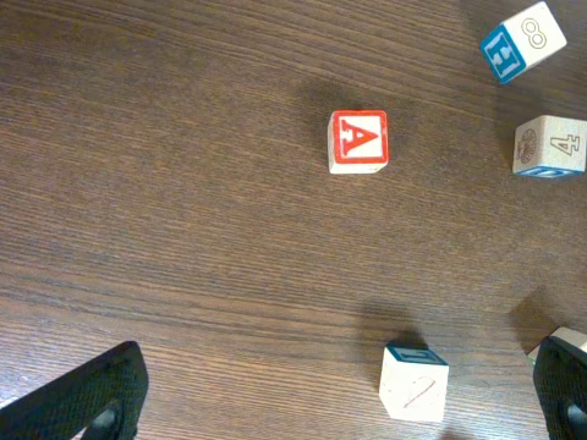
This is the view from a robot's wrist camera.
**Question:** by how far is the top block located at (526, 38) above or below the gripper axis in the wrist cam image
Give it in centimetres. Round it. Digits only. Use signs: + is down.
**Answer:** -7

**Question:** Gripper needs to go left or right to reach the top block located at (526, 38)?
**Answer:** right

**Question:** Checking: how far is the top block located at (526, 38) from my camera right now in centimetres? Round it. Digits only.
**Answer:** 23

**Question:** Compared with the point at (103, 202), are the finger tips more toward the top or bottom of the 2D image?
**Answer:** bottom

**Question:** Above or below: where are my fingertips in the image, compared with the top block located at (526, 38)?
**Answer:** below

